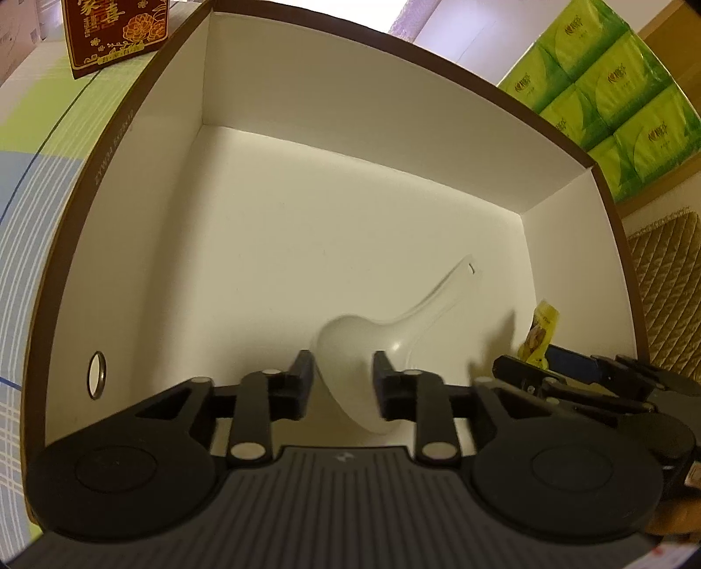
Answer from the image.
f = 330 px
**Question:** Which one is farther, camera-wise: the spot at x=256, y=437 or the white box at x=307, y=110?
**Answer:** the white box at x=307, y=110

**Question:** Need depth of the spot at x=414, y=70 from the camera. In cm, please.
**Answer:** 17.8 centimetres

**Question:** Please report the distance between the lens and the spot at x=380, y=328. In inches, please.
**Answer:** 8.0 inches

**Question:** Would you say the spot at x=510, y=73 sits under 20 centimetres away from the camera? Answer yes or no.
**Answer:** no

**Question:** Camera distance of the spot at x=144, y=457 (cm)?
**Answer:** 5.2 centimetres

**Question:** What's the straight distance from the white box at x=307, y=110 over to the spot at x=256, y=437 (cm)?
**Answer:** 21.8 centimetres

